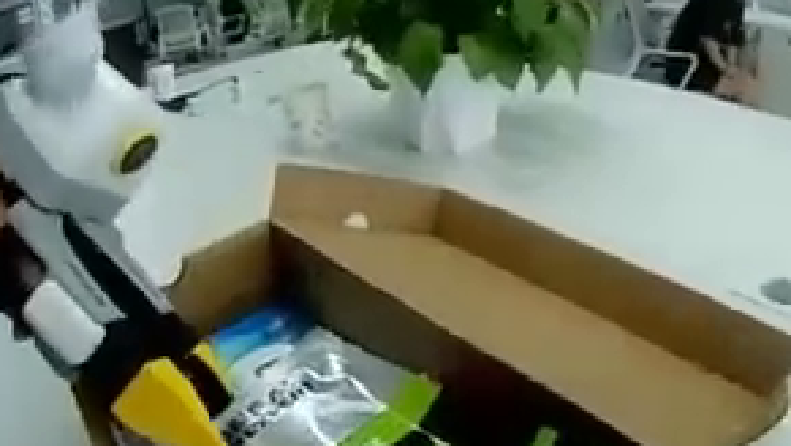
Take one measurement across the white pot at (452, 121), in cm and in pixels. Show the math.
Physical span ≈ 14.0 cm
Edges: (398, 119), (504, 95)
Span in the image = √((504 − 398)² + (119 − 95)²) = 109 px
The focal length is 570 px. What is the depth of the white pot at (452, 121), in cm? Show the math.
Depth = focal length × physical span / span in the image = 570 × 14.0 / 109 = 73.2 cm
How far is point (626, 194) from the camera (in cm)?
58.3
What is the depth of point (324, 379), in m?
0.250
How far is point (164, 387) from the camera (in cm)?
19.6
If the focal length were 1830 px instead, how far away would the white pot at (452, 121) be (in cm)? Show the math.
Depth = focal length × physical span / span in the image = 1830 × 14.0 / 109 = 235.0 cm
